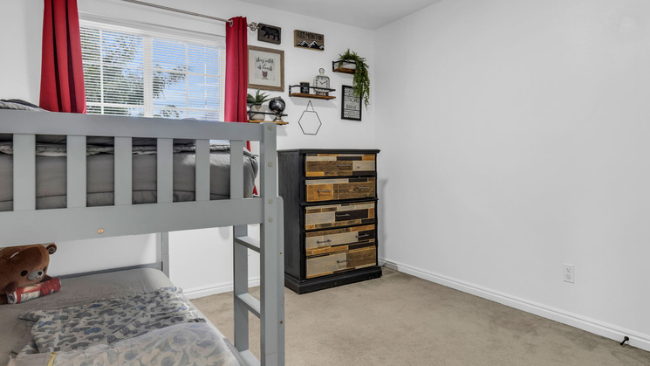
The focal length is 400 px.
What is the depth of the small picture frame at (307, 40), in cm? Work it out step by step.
Opposite edges: (293, 37), (324, 42)
Real span ≈ 29.6 cm
Apparent span = √((324 − 293)² + (42 − 37)²) = 31 px
Depth = focal length × real span ÷ apparent span = 400 × 29.6 ÷ 31 = 381.9 cm
